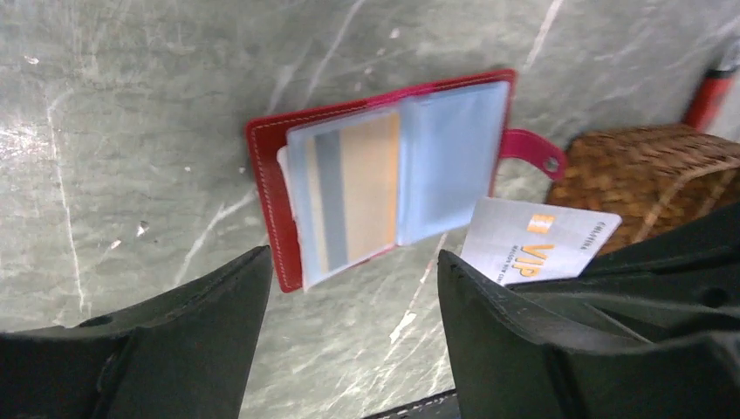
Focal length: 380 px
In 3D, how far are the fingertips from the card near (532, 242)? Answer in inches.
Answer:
about 3.2 inches
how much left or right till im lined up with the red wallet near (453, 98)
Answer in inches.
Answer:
right by 2.0 inches
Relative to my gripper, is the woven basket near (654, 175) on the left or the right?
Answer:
right
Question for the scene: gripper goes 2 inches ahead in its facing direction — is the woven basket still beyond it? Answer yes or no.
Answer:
yes
